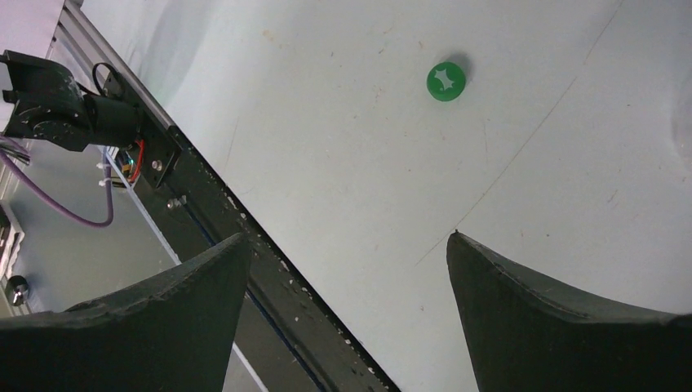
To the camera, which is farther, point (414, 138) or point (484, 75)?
point (414, 138)

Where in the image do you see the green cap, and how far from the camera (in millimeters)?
(444,80), 280 millimeters

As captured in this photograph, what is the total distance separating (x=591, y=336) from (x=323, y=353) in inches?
12.77

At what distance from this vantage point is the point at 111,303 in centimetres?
7.7

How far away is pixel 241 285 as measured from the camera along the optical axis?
13.8 centimetres

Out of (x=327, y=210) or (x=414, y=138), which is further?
(x=327, y=210)

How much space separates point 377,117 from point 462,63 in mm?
84

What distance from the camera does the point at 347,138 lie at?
1.105ft

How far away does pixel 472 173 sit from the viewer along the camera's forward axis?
0.28m

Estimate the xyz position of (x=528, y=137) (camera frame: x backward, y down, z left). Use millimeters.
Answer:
(-263, -45, -135)

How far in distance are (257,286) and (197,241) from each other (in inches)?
4.11

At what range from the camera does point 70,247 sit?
1.919 feet

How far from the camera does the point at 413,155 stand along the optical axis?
12.03 inches

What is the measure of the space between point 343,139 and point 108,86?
40.8 cm

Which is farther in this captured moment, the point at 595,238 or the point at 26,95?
the point at 26,95

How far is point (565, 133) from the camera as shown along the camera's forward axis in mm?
252

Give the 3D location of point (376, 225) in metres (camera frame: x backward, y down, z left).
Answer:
(-0.323, 0.027, -0.025)

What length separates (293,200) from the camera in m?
0.37
